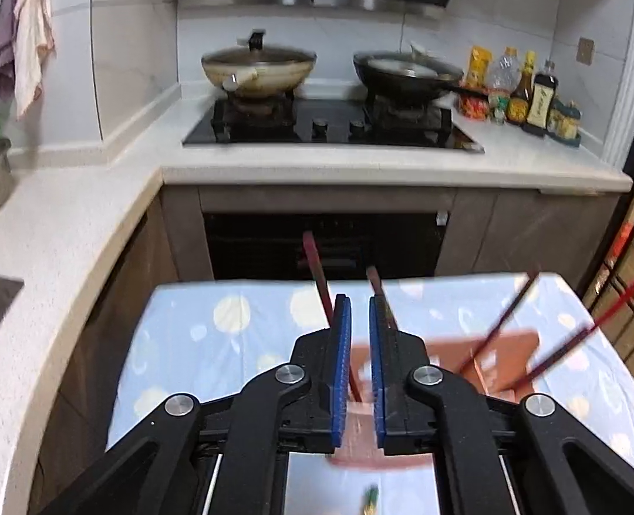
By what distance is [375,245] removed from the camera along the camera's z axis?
35.12 inches

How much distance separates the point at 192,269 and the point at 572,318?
33.66 inches

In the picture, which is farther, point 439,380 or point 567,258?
point 567,258

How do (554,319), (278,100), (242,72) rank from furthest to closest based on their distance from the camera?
1. (278,100)
2. (242,72)
3. (554,319)

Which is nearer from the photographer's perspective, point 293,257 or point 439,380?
point 439,380

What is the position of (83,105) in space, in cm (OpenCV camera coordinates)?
(-52.0, -30.1, 61.1)

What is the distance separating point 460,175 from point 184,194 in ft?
2.050

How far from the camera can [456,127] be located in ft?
3.155

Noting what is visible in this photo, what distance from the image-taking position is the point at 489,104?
1.058 m

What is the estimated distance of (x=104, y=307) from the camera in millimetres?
496

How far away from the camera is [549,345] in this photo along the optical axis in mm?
437

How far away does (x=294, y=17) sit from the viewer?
100.7cm

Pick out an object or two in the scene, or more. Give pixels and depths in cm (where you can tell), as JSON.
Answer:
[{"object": "black hob", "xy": [330, 123]}, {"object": "white L-shaped counter", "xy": [84, 205], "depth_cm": 57.0}]

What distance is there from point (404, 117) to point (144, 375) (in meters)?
0.900

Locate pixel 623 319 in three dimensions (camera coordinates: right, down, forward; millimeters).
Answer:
(1073, 271, 936)

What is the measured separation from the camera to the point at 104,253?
482 mm

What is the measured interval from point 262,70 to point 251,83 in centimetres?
4.1

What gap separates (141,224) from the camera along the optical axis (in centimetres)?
63.2
